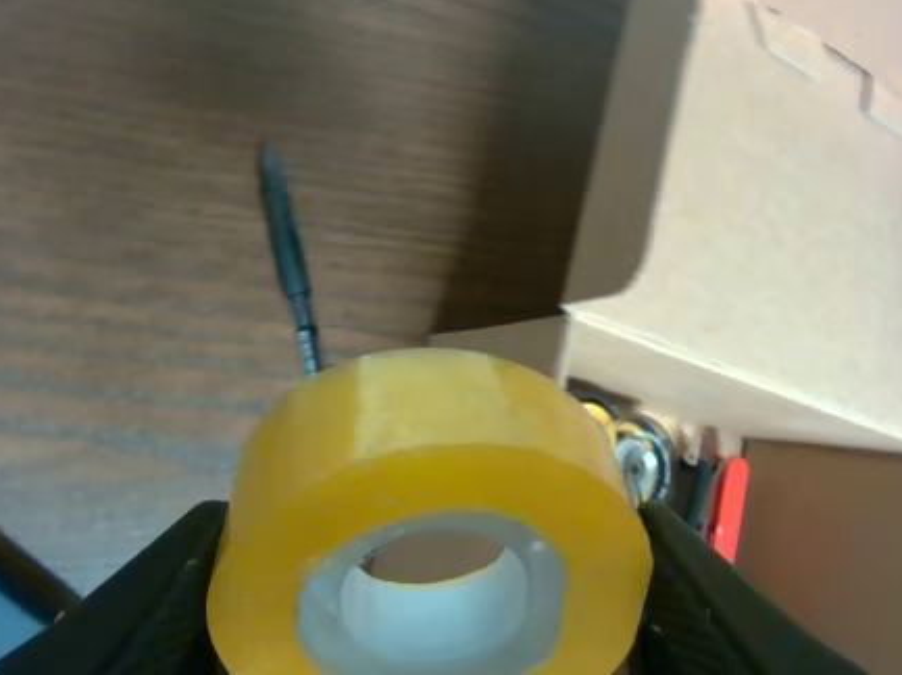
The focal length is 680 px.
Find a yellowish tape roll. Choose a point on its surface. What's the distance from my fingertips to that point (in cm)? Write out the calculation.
Where the fingertips would meet: at (419, 540), depth ≈ 9.5 cm
Yellowish tape roll: at (428, 442), depth ≈ 7.0 cm
Forward = object depth − fingertip depth = 7.0 − 9.5 = -2.5 cm
Right of the fingertips ≈ 0.1 cm
Down from the fingertips ≈ -1.9 cm
Straight-line distance = √(forward² + right² + down²) = √((-2.5)² + 0.1² + (-1.9)²) = 3.1 cm
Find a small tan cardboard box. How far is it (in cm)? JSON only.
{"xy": [830, 265], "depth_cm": 24.0}
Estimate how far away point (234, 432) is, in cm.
24.9
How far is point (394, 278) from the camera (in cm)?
28.1
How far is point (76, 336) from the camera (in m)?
0.231
